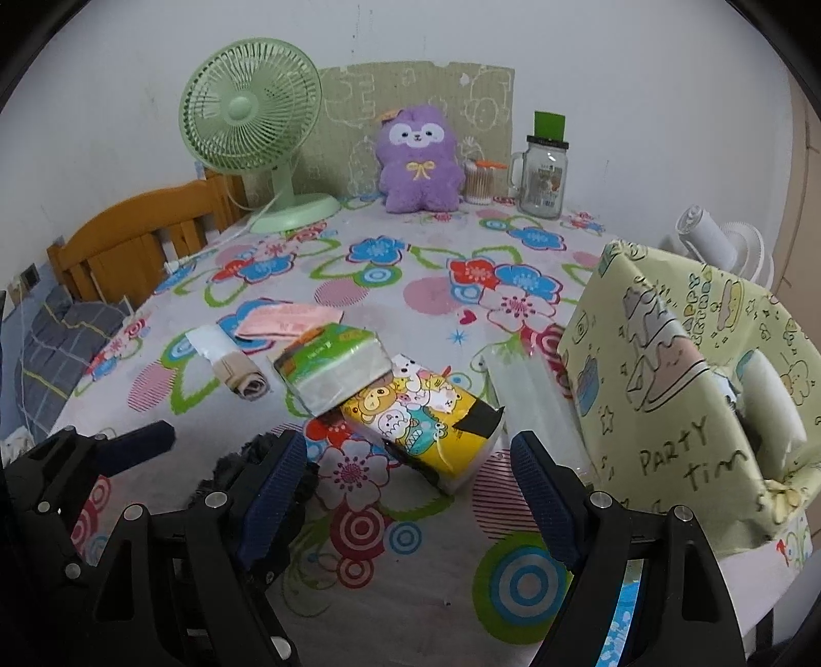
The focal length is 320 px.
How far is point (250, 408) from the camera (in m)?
0.191
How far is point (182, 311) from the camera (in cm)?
29.0
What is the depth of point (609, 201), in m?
0.549
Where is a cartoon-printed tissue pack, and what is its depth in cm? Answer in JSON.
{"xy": [440, 429], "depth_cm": 14.7}
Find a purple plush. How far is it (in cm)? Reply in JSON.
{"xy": [423, 174], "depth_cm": 43.9}
